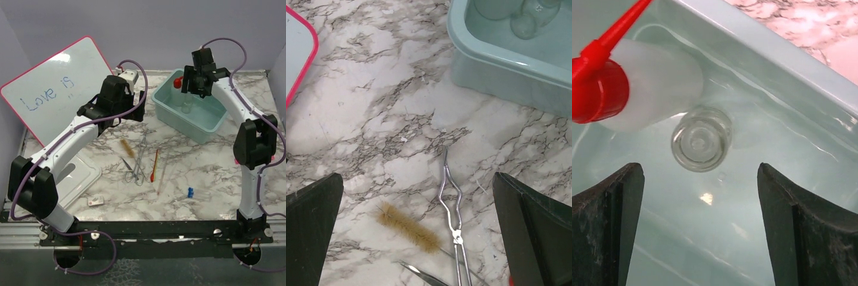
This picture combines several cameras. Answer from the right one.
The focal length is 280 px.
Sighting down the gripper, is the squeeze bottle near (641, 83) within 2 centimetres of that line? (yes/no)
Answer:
no
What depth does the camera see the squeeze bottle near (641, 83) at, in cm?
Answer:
16.3 centimetres
